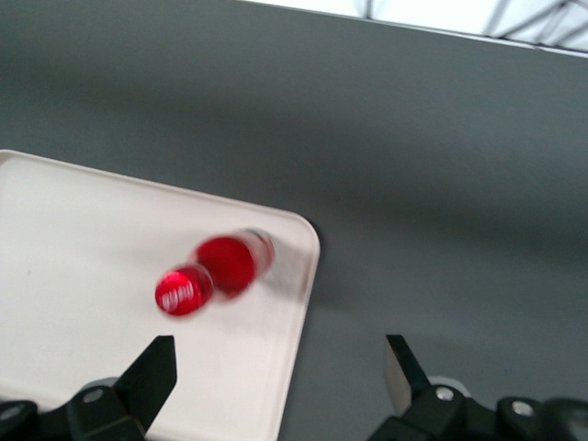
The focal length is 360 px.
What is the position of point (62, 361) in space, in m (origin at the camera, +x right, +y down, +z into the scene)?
(-0.267, 0.159, 0.396)

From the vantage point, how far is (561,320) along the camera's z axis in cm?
36.6

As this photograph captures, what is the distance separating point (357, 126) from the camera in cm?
37.3

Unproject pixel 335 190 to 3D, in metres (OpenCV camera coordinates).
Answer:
(0.040, -0.032, 0.376)

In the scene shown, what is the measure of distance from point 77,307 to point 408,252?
37.0cm

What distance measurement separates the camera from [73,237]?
393 mm

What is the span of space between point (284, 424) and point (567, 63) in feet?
1.585

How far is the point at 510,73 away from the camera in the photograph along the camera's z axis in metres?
0.364

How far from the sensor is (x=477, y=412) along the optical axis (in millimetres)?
94

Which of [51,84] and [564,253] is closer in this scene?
[564,253]

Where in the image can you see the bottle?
(215, 273)

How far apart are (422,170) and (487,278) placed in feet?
0.437

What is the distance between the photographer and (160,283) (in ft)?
0.669

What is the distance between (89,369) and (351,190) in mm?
353

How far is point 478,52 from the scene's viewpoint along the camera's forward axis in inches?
14.39

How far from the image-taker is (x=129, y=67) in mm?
385
